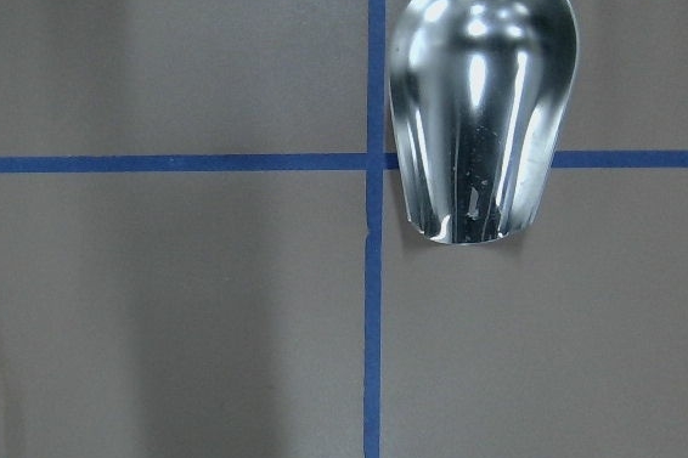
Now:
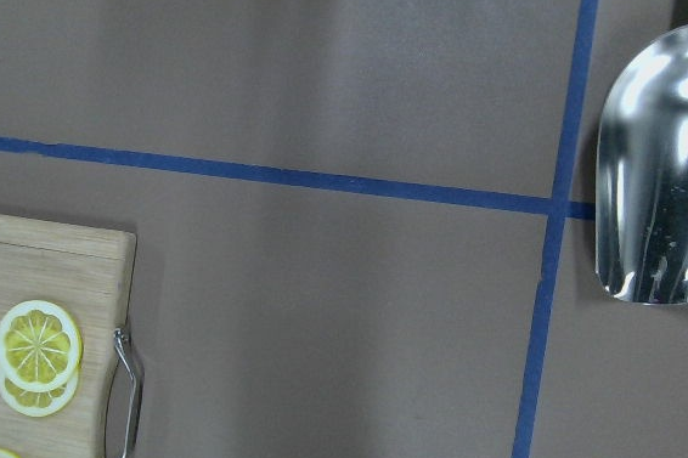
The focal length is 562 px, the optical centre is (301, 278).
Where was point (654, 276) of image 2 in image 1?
[470, 216]
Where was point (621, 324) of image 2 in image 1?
[448, 267]
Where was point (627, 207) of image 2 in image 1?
[431, 152]
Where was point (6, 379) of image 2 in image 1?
out of view
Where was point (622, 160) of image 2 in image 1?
[418, 107]
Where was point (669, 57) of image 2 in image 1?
[447, 0]
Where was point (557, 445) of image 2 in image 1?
[404, 391]
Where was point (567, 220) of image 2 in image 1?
[384, 172]
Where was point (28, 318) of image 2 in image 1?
out of view
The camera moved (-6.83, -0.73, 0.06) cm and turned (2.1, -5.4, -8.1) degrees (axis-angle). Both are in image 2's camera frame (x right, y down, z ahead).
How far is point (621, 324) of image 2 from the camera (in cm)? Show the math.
In image 1: (448, 267)
Lens distortion: small
With the camera's turn undone = (448, 267) rotated by (-2.1, 5.4, 8.1) degrees = (505, 313)
Parallax in x = 505 - 621 = -116 px
Pixels from centre = 505 - 301 = 204 px
Depth = (focal length * move right - pixels from centre * move ahead) / parallax = (562 * (-6.83) - 204 * 0.06) / (-116) = (-3838.46 - 12.24) / (-116) = -3850.7 / (-116) = 33.2 cm
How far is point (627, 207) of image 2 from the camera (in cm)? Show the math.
In image 1: (431, 152)
Lens distortion: small
With the camera's turn undone = (431, 152) rotated by (-2.1, 5.4, 8.1) degrees = (502, 194)
Parallax in x = 502 - 627 = -125 px
Pixels from centre = 502 - 301 = 201 px
Depth = (focal length * move right - pixels from centre * move ahead) / parallax = (562 * (-6.83) - 201 * 0.06) / (-125) = (-3838.46 - 12.06) / (-125) = -3850.52 / (-125) = 30.8 cm
